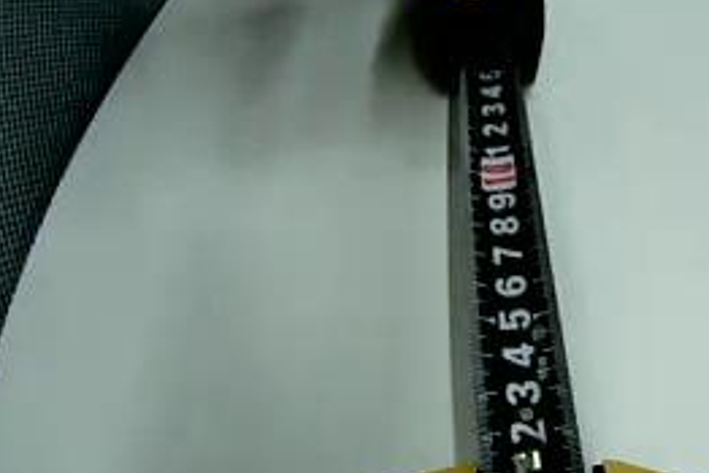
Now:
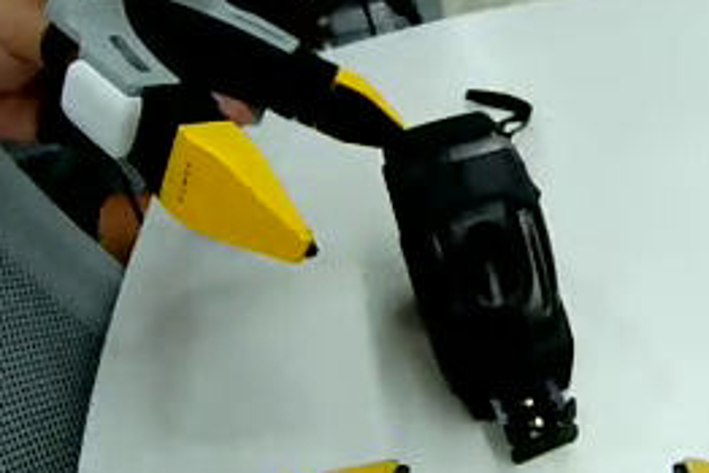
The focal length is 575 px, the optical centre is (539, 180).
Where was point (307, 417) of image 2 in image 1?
[297, 76]
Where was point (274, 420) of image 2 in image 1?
[270, 76]
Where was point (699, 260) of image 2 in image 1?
[695, 34]
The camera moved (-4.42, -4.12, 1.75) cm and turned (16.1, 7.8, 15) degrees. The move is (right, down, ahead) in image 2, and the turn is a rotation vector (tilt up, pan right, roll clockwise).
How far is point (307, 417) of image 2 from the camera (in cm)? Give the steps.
Same point in image 1: (297, 76)
Lens distortion: too large to triangulate
Depth ~ 19.3 cm
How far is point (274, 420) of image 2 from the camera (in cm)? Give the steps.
Same point in image 1: (270, 76)
Lens distortion: too large to triangulate
Depth ~ 19.2 cm
